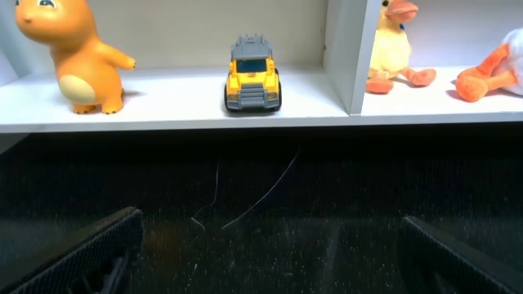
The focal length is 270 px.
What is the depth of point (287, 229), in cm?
28.1
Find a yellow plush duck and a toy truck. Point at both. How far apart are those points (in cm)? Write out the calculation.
Yellow plush duck: pixel (391, 50), depth ≈ 32.8 cm
Toy truck: pixel (253, 86), depth ≈ 27.3 cm
Difference across the image ≈ 18.0 cm
Depth difference = 32.8 − 27.3 = 5.5 cm
Straight-line distance = √(difference across the image² + depth difference²) = √(18.0² + 5.5²) = 18.8 cm
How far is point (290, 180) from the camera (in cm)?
34.6
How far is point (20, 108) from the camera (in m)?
0.354
